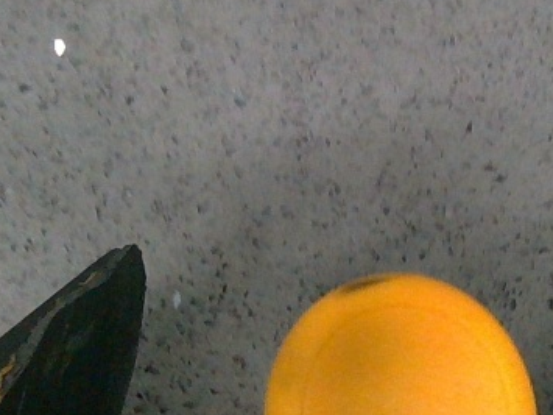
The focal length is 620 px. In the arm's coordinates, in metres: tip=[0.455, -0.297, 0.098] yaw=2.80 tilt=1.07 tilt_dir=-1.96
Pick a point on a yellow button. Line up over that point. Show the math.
Yellow button: pixel (401, 386)
Spot straight below the gripper: (342, 346)
Error right in the image ≈ -0.002 m
Error up in the image ≈ -0.022 m
Image right, in the arm's axes = (cos(yaw), sin(yaw)) = (cos(2.80), sin(2.80)) = (-0.942, 0.335)
Image up, in the arm's axes = (-sin(yaw), cos(yaw)) = (-0.335, -0.942)
Move = error right × image right + error up × image up = -0.002 × (-0.942, 0.335) + (-0.022) × (-0.335, -0.942) = (0.009, 0.020) m
Target = tip + move = (0.455, -0.297) + (0.009, 0.020) = (0.464, -0.277) m
Length of the move = √(0.009² + 0.020²) = 0.022 m
Already lined up (within 0.02 m)? 0.022 ≥ 0.02, so no
